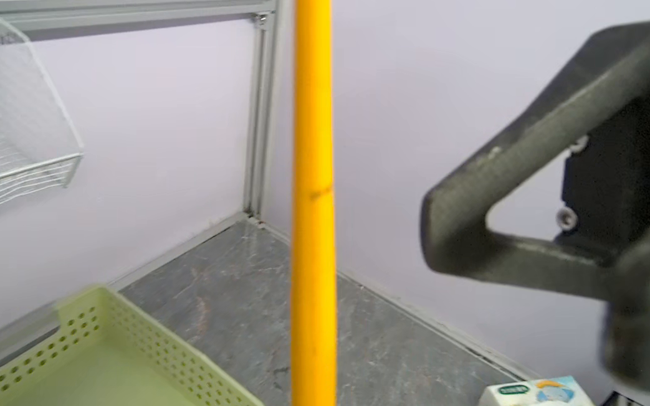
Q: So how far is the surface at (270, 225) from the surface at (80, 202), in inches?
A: 16.4
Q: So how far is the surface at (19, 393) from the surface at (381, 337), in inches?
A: 19.6
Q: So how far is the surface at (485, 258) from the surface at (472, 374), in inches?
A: 24.6
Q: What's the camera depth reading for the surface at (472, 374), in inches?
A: 25.2
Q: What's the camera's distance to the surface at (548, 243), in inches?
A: 4.2
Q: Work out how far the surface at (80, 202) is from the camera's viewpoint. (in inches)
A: 23.1
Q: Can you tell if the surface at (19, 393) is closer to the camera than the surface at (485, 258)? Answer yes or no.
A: no
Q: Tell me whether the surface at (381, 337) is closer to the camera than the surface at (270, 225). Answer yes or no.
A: yes
